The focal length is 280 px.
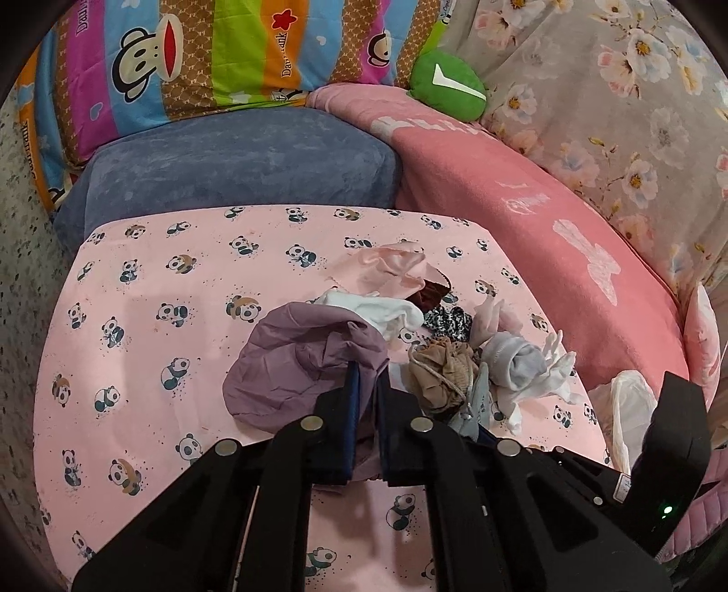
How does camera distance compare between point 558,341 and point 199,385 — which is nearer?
point 199,385

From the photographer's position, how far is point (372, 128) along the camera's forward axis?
62.9cm

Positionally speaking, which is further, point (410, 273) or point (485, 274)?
point (485, 274)

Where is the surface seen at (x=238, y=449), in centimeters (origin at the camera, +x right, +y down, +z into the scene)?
(-3.6, 4.1, 6.2)

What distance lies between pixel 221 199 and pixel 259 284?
0.734 ft

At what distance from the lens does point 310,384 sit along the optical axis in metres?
0.135

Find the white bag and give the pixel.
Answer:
(630,410)

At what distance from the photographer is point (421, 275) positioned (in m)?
0.266

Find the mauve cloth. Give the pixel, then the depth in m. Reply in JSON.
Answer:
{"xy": [300, 364], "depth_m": 0.138}

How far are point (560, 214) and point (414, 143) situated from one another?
40.7 centimetres

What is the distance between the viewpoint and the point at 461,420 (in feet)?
0.503

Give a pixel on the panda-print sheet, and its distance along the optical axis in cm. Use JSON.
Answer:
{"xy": [150, 283], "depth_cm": 22.8}

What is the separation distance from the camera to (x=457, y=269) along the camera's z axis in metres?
0.362

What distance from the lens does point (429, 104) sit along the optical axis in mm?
910

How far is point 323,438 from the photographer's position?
0.073 m

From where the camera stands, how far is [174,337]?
20.4cm

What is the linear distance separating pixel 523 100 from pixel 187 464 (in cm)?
130.9

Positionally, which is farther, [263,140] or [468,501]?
[263,140]

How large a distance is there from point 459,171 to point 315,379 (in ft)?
1.778

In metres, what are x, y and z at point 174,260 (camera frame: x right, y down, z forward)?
(-0.216, -0.043, 0.253)
